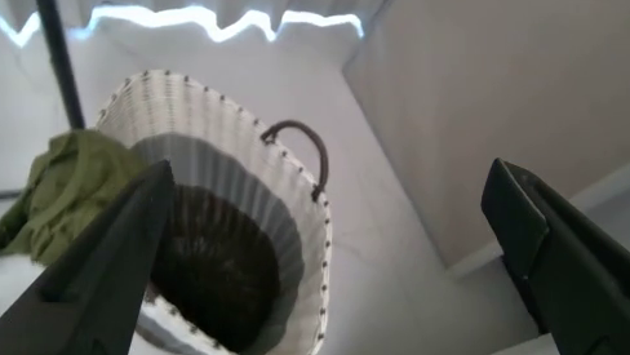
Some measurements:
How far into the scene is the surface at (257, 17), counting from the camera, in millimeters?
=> Around 1446 millimeters.
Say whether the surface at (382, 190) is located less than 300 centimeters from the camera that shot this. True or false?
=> True.
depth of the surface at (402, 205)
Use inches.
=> Around 50.0 inches.
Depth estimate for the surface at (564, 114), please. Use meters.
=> 0.882 meters, roughly.
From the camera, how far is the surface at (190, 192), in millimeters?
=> 942 millimeters or so.
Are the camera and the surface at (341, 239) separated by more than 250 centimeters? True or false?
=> False.
